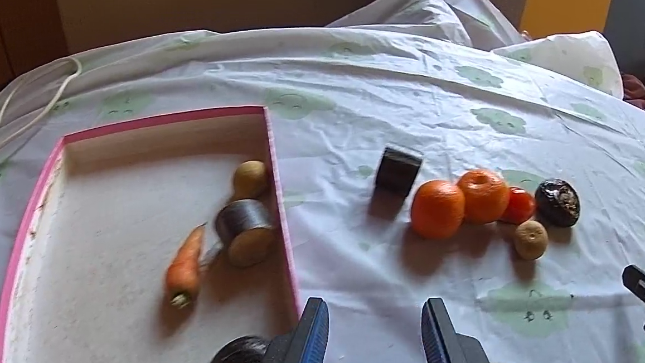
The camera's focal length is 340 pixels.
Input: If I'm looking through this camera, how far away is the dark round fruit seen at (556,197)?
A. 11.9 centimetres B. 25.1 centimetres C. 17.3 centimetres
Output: B
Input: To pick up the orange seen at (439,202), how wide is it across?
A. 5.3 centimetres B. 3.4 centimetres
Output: B
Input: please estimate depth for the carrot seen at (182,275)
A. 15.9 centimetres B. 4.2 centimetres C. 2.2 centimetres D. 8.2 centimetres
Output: A
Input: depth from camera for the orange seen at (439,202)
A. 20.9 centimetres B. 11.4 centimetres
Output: A
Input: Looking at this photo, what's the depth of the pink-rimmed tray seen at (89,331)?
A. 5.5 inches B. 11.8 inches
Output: A
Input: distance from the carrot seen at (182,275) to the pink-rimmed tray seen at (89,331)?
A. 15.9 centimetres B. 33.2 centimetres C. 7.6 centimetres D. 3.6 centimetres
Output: C
